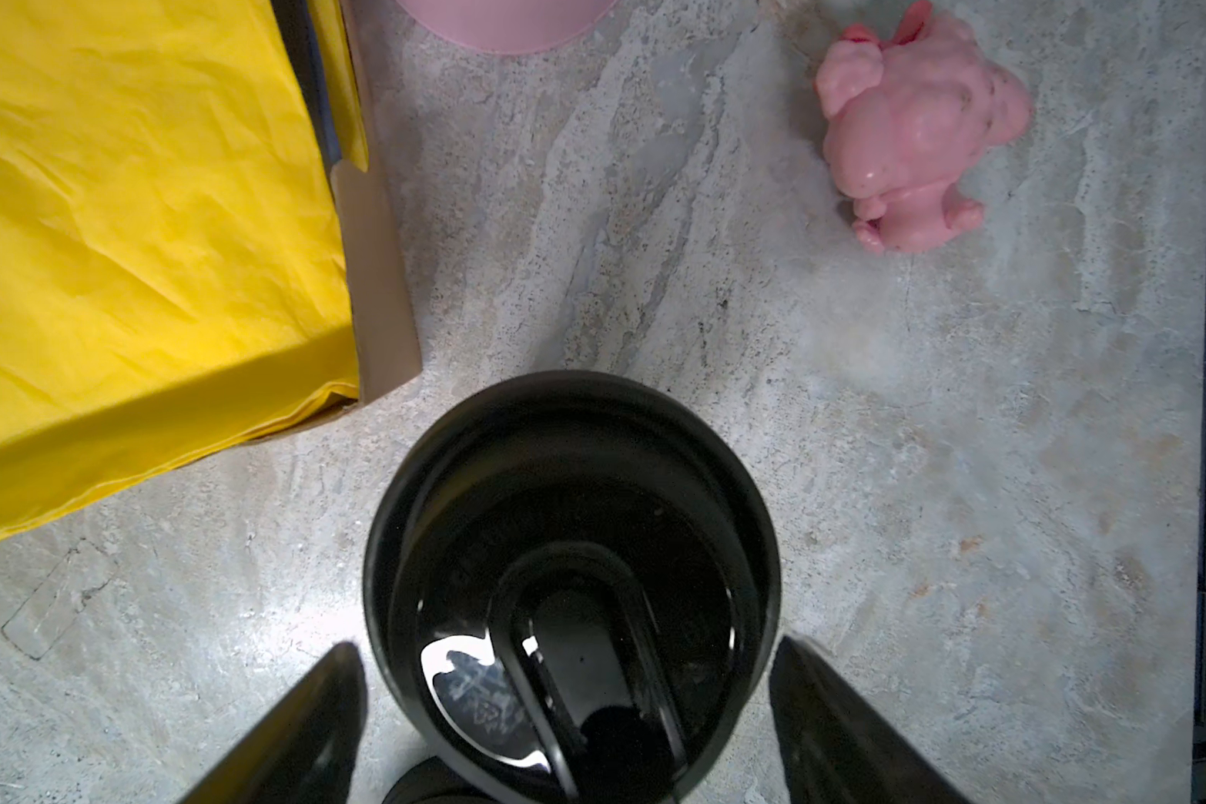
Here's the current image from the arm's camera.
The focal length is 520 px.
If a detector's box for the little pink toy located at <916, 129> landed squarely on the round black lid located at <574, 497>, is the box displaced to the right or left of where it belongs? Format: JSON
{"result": "left"}
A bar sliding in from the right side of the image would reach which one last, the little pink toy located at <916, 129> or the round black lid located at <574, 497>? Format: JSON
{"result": "the round black lid"}
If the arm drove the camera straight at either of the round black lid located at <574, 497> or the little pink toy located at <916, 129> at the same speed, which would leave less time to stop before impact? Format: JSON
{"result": "the round black lid"}
